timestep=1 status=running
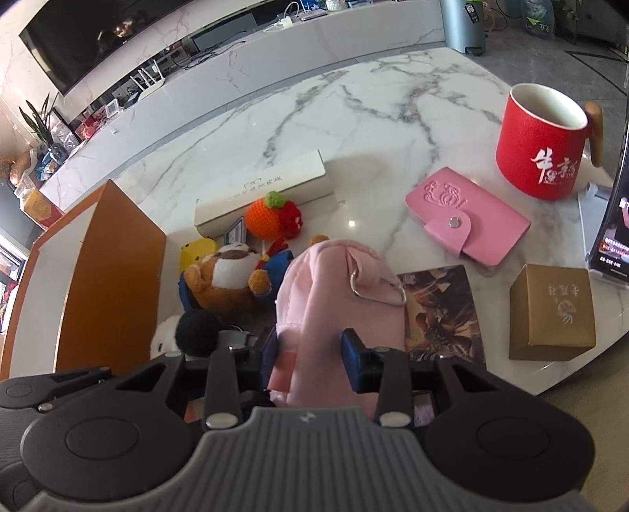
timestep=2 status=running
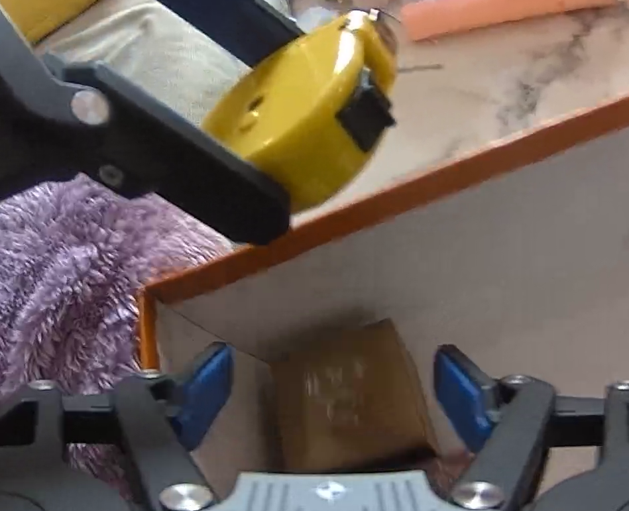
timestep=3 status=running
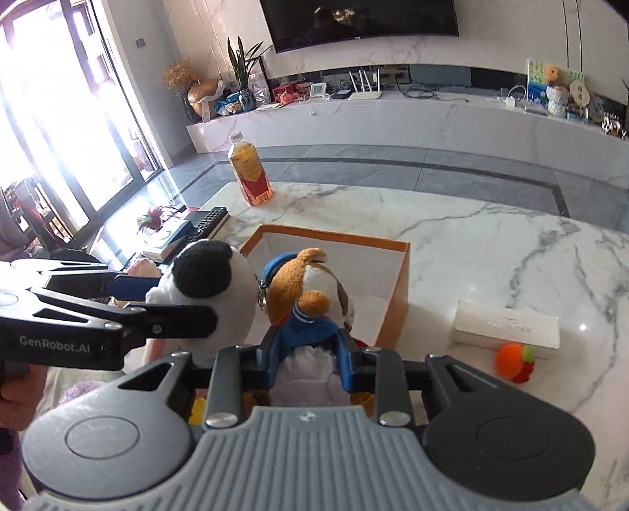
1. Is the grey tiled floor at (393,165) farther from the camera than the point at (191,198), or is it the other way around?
the point at (191,198)
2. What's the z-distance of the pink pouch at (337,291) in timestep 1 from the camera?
14.6 centimeters
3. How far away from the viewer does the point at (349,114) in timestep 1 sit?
37.1 centimeters
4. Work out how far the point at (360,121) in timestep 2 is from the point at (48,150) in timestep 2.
6.1 centimeters
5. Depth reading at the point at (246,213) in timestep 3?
67.7 centimeters
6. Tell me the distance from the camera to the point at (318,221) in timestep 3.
59.0 centimeters
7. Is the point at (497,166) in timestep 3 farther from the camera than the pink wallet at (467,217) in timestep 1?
yes
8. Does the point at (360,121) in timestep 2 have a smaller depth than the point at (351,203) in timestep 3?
yes
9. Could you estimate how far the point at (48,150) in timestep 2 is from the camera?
7.2 centimeters
